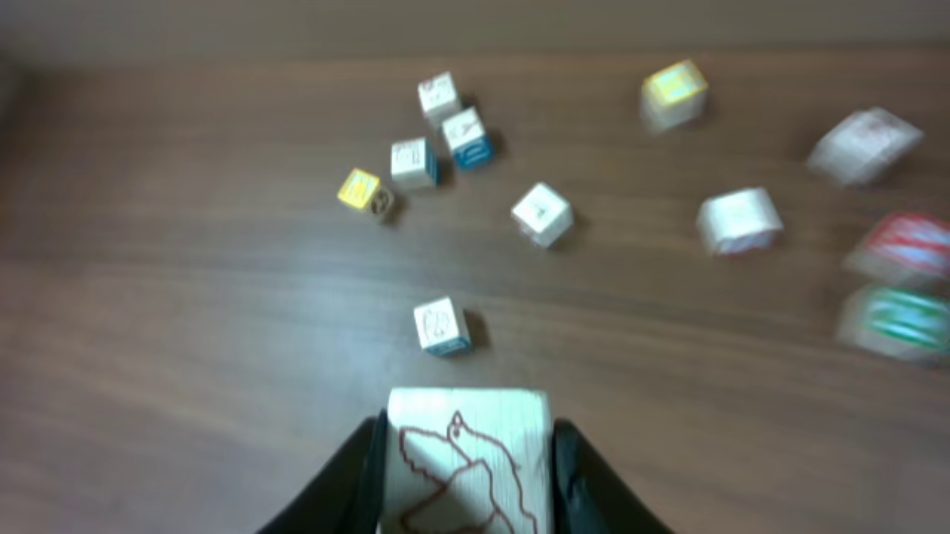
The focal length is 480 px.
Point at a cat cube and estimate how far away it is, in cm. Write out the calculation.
Pixel: (542, 214)
Edge pixels: (524, 196), (562, 234)
Size in pixels = √((562 − 524)² + (234 − 196)²) = 54 px
Physical size ≈ 4.0 cm
Depth = focal length × physical size ÷ size in pixels = 480 × 4.0 ÷ 54 = 35.6 cm
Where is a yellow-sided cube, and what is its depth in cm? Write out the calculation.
Pixel: (364, 195)
Edge pixels: (345, 182), (391, 206)
Size in pixels = √((391 − 345)² + (206 − 182)²) = 52 px
Physical size ≈ 4.3 cm
Depth = focal length × physical size ÷ size in pixels = 480 × 4.3 ÷ 52 = 39.7 cm
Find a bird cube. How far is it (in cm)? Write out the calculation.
Pixel: (739, 224)
Edge pixels: (700, 233), (776, 211)
Size in pixels = √((776 − 700)² + (233 − 211)²) = 79 px
Physical size ≈ 4.9 cm
Depth = focal length × physical size ÷ size in pixels = 480 × 4.9 ÷ 79 = 29.8 cm
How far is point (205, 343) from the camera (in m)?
0.426
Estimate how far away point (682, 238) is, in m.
0.343
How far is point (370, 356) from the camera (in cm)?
37.8
